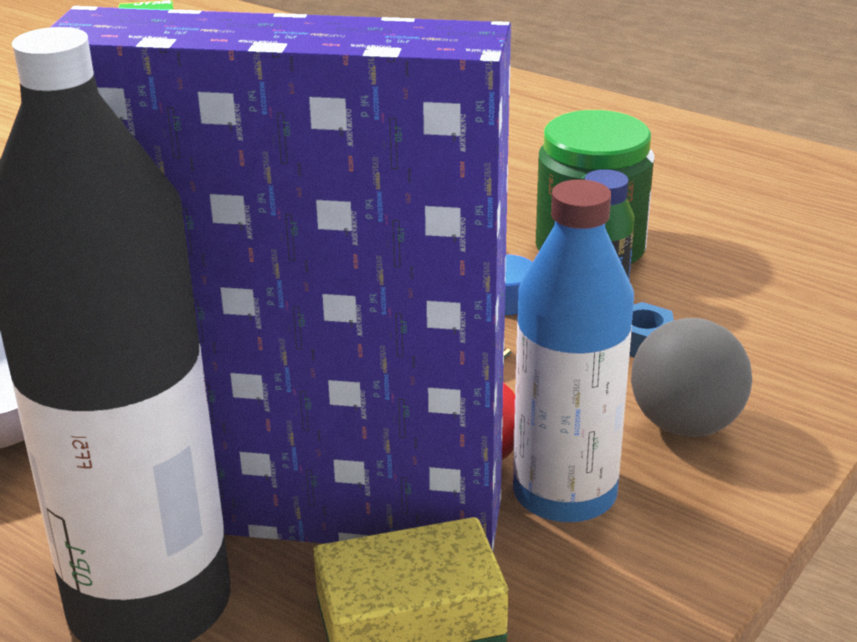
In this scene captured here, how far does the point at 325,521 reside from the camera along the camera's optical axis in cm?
71.8

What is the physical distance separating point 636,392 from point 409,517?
0.566ft

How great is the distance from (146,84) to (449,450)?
0.241m

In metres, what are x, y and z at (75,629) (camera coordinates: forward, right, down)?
(0.667, -0.182, 0.159)

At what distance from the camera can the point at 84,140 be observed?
0.534m

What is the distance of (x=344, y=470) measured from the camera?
69.7 centimetres

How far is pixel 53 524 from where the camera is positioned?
62.7 centimetres

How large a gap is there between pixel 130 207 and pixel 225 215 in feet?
0.270

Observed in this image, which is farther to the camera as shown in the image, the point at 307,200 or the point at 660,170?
the point at 660,170

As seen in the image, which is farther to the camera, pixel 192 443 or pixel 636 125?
pixel 636 125

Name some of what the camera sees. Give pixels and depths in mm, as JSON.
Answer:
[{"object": "sponge", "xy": [413, 586], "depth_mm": 644}, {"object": "box", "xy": [333, 252], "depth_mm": 624}]

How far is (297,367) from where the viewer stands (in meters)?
0.664

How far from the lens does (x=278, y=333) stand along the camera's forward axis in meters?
0.655

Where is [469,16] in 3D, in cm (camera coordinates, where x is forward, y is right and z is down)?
(406.0, 13.0, -95.7)

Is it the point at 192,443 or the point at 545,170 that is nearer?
the point at 192,443

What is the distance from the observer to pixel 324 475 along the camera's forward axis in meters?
0.700

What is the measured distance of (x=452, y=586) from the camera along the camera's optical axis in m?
0.644

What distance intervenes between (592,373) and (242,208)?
0.206 metres
